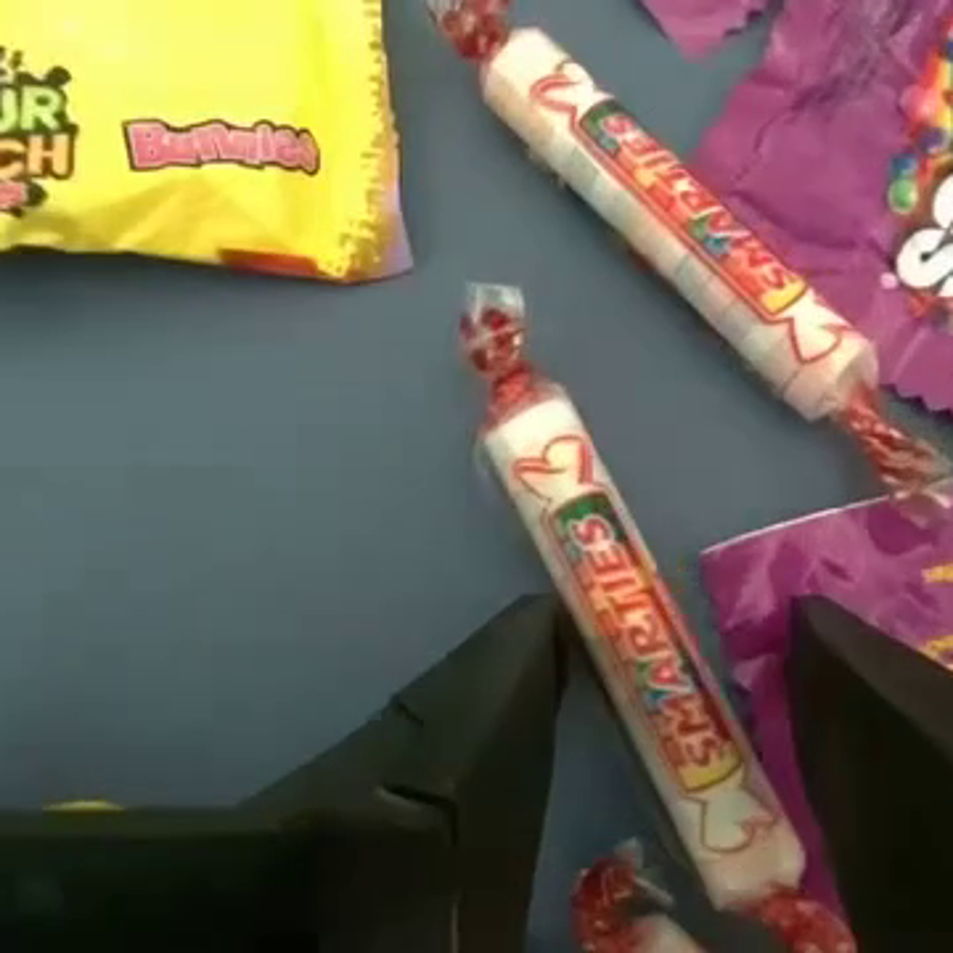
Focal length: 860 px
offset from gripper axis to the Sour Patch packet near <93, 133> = Left 7.2 cm / up 5.9 cm.
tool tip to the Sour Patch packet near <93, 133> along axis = 1.6 cm.
